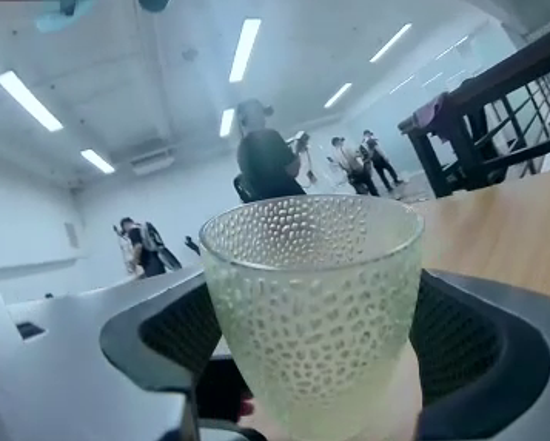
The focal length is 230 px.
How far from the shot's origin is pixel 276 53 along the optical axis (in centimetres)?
336.2

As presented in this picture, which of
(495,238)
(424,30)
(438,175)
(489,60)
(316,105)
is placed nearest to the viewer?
(495,238)

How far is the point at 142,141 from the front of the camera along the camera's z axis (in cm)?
470.5

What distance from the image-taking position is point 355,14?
2716 millimetres

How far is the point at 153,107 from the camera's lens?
372.9cm

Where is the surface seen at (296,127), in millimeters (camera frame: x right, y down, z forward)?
(485, -2233, 5271)

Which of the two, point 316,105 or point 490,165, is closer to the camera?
point 490,165

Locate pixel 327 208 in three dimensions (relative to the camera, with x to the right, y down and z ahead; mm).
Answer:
(25, -5, 109)

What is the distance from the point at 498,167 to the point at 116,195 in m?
6.659

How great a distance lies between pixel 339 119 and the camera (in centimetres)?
522.3

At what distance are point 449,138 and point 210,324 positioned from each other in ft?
2.526

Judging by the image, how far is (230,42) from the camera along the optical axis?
2.820 meters

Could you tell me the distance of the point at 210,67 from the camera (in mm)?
3226

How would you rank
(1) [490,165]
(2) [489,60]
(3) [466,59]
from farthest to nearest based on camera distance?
(3) [466,59] > (2) [489,60] > (1) [490,165]

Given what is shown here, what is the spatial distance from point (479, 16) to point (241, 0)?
13.193 ft

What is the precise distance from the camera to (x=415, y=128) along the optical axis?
0.620 meters

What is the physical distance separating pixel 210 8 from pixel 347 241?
11.040ft

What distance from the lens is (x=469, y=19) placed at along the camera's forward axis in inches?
84.03

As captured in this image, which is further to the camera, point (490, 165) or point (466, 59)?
point (466, 59)

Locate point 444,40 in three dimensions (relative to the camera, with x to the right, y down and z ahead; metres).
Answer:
(3.162, -3.258, 2.757)

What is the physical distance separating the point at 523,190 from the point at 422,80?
4743 mm

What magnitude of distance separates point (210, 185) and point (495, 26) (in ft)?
22.685
